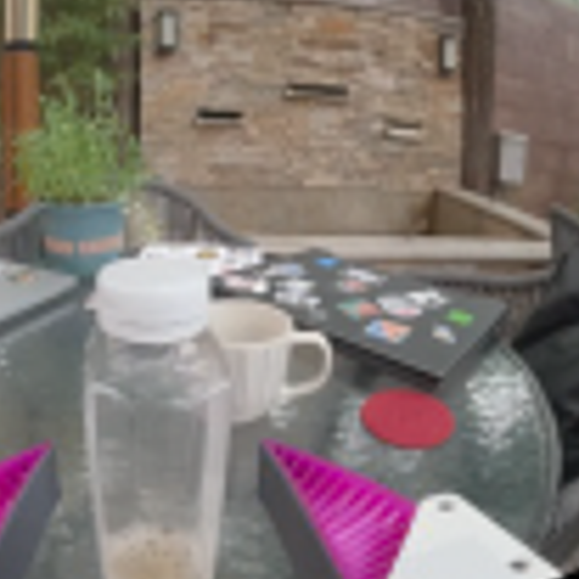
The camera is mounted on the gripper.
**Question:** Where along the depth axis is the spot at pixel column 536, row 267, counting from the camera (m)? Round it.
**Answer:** 2.2 metres

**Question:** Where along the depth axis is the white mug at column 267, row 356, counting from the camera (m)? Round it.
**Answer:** 0.4 metres

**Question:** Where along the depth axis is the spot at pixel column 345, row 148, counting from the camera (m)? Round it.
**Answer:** 3.6 metres

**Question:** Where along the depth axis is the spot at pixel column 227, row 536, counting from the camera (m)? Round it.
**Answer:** 0.3 metres

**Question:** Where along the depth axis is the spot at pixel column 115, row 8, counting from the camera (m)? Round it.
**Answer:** 2.5 metres

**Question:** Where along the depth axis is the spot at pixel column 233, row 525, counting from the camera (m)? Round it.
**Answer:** 0.3 metres

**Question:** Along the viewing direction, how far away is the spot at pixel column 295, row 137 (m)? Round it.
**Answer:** 3.5 metres

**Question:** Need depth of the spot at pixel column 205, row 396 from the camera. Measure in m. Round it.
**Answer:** 0.2 metres

